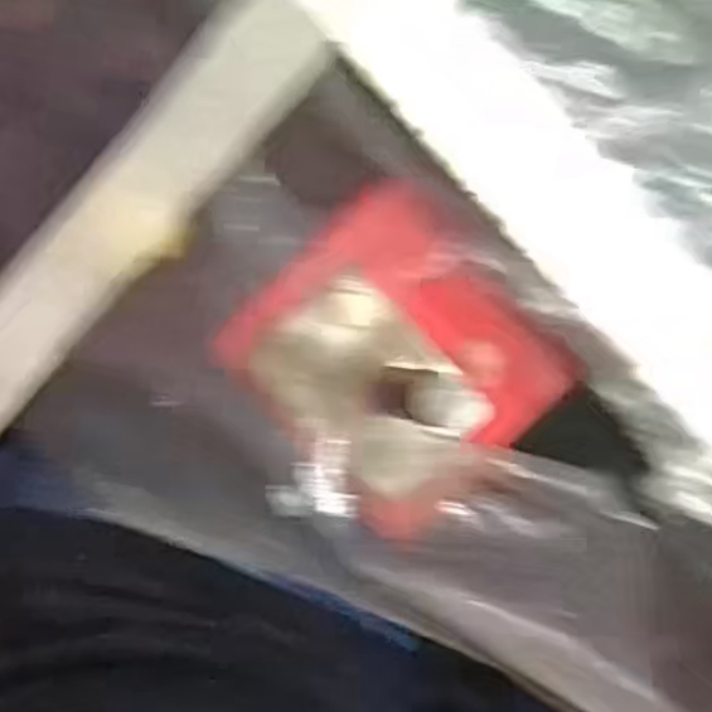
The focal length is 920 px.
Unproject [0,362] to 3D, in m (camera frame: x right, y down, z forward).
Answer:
(-0.104, 0.002, 0.264)

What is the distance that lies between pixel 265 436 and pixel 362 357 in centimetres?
3.5

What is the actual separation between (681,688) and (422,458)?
0.113 m

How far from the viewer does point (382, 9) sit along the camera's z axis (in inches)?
9.26

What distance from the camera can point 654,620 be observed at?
268mm

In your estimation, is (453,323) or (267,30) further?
(453,323)

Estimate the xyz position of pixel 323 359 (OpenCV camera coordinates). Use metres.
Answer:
(-0.009, 0.001, 0.257)

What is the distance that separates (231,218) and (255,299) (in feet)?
0.073

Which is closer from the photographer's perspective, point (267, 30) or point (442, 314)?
point (267, 30)

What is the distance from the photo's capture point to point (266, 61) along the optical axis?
0.771 ft

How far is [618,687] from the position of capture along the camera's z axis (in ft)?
0.970

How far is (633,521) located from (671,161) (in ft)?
0.310

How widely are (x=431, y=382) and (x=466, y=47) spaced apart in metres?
0.089

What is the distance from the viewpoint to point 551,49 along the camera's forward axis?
9.33 inches

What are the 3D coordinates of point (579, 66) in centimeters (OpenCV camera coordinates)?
(5.6, -7.2, 23.7)

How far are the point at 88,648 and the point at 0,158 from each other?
198mm

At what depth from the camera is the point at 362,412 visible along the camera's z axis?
26.1 centimetres

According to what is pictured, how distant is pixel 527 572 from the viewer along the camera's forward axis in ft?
0.887

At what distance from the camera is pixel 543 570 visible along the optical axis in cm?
26.8

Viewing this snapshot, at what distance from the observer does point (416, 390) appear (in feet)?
0.863
